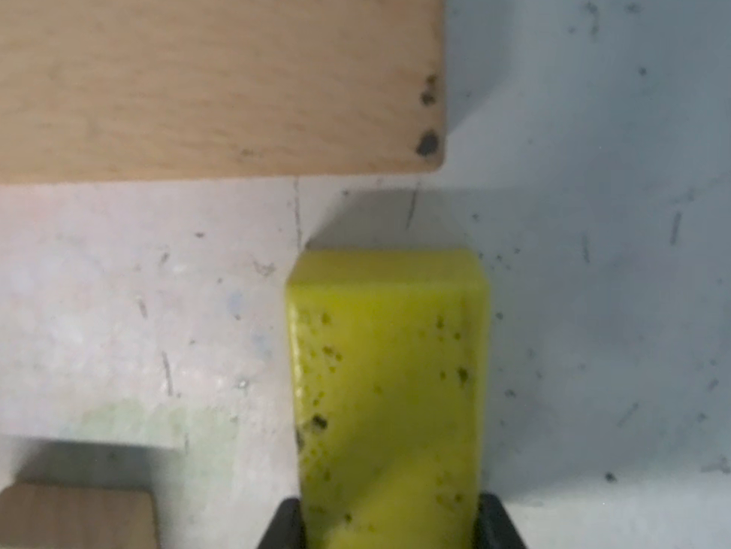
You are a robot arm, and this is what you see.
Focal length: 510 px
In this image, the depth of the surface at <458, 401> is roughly 8 cm.
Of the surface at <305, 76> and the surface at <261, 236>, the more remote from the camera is the surface at <261, 236>.
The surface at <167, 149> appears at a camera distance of 7 cm.
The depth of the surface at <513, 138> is 8 cm.
